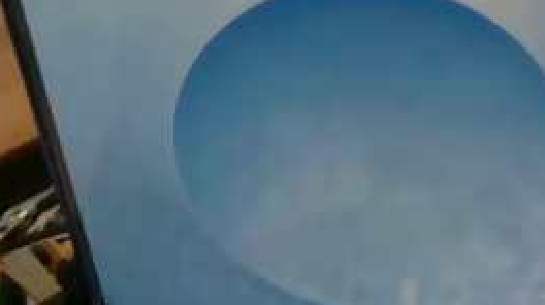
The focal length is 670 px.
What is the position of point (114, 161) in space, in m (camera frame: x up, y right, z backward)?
(-0.001, -0.017, -0.080)

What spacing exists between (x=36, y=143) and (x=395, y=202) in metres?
0.407

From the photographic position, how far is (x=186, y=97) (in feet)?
0.242

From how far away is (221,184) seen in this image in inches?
3.11

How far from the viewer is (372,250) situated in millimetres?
81

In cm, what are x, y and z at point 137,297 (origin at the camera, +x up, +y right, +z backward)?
(-1.8, -1.7, -9.1)

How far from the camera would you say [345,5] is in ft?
0.214

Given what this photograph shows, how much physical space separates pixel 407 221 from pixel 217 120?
25mm

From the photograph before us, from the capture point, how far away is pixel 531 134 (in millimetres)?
68

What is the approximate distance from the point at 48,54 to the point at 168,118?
0.046 feet

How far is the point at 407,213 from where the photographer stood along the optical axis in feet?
0.252

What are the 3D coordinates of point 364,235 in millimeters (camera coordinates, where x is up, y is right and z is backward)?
(-10, 11, -80)

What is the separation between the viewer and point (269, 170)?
77mm

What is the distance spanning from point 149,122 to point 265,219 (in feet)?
0.057

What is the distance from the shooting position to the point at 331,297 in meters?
0.086

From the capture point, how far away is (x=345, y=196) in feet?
0.254

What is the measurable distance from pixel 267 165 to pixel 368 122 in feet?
0.042
